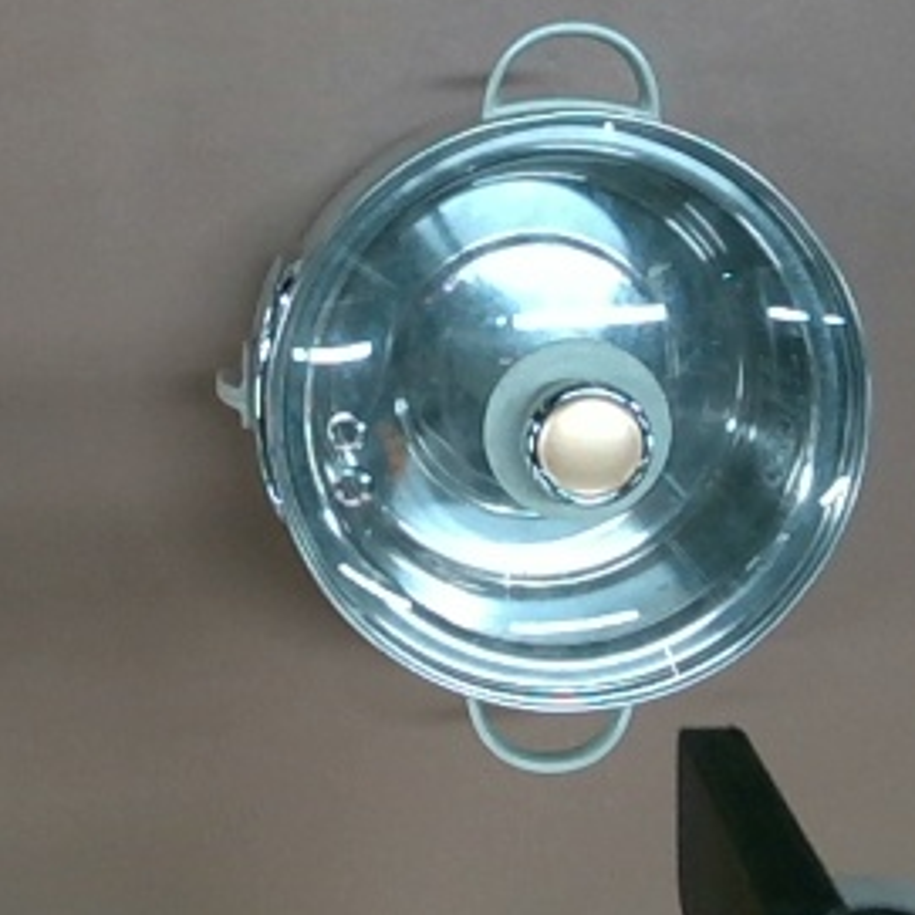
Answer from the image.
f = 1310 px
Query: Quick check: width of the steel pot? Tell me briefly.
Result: Somewhere near 240 millimeters.
